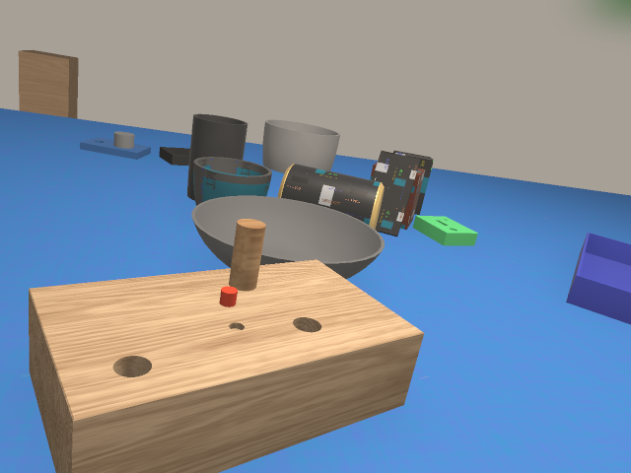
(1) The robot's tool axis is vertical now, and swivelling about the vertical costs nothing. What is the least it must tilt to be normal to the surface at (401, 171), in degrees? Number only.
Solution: 60
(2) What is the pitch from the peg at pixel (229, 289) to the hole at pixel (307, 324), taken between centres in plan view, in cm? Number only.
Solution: 5
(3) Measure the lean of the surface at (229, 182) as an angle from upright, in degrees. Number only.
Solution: 3
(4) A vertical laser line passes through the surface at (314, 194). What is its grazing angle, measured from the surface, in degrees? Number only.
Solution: 25
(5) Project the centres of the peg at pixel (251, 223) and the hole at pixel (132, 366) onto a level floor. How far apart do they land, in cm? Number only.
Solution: 10
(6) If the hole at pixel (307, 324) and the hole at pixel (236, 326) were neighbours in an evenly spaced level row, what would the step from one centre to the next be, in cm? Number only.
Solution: 4
